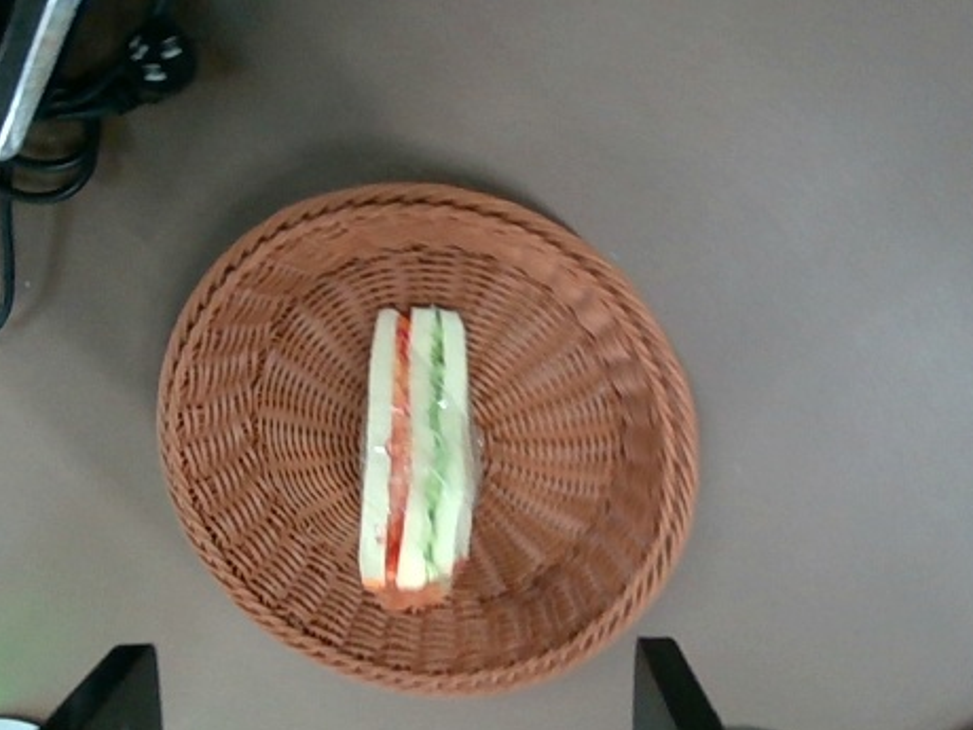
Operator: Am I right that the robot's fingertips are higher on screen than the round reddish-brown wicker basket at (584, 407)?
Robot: no
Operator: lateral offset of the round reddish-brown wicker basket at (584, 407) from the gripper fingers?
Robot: right 5.9 cm
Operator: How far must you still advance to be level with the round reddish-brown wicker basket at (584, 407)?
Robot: approx. 29.7 cm
